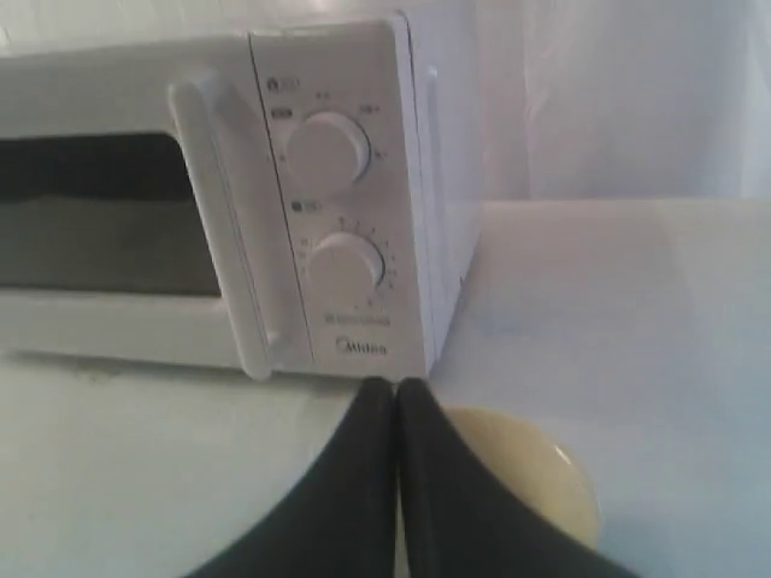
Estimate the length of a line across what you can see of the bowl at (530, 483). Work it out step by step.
Actual span ≈ 9.0 cm
Opposite edges: (456, 406), (599, 520)
Span in the image = √((599 − 456)² + (520 − 406)²) = 183 px
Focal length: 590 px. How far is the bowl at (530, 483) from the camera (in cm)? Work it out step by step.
Depth = focal length × actual span ÷ span in the image = 590 × 9.0 ÷ 183 = 29.0 cm
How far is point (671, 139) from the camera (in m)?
0.745
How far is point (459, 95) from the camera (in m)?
0.481
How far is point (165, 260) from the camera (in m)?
0.445
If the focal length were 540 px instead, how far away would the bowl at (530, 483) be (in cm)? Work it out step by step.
Depth = focal length × actual span ÷ span in the image = 540 × 9.0 ÷ 183 = 26.6 cm
